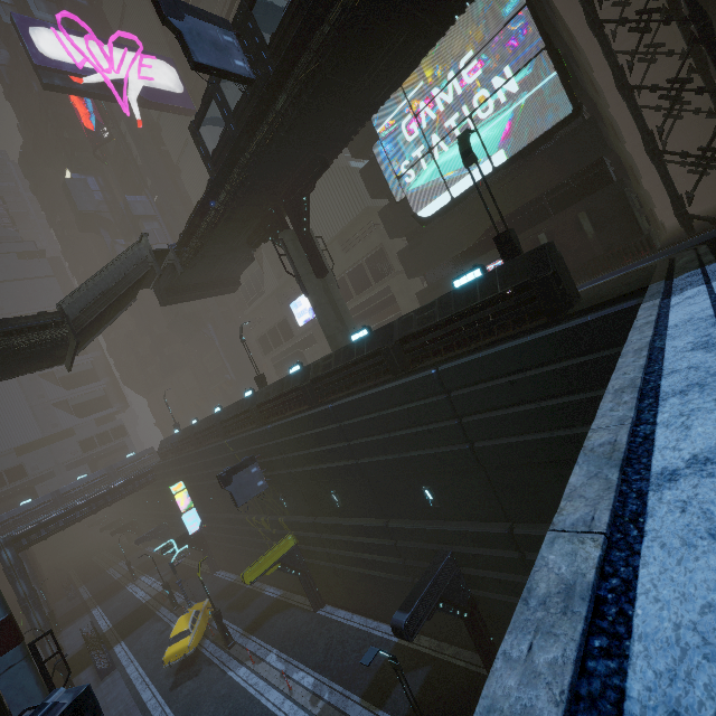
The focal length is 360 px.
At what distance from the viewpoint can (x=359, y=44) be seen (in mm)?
12375

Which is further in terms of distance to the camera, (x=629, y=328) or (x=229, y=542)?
(x=229, y=542)

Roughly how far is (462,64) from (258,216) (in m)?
13.1

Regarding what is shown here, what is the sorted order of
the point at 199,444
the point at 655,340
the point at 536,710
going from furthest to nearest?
the point at 199,444 → the point at 655,340 → the point at 536,710

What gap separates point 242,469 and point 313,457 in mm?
5554

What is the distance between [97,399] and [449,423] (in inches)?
3230

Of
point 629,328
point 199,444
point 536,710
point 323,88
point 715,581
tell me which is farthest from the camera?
point 199,444

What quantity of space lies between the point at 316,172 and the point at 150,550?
59.9 meters

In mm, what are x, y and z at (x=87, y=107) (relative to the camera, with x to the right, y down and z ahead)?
(-42522, -39353, 56344)

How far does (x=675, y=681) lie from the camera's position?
111 cm

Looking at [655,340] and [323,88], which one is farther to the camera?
[323,88]

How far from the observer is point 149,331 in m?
60.7

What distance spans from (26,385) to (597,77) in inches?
4071

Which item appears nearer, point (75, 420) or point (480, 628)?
point (480, 628)

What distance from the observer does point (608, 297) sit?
30.1 feet

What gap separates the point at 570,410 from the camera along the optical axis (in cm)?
966

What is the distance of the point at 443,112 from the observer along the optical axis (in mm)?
19250

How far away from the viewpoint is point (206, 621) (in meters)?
25.2

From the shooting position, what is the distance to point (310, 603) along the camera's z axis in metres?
22.4

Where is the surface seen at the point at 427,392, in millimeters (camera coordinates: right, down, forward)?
(2448, 1194, 12531)

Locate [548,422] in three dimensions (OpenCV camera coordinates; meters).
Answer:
(5.40, 1.82, 10.13)

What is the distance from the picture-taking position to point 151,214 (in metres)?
52.2

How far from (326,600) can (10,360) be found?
21.9m
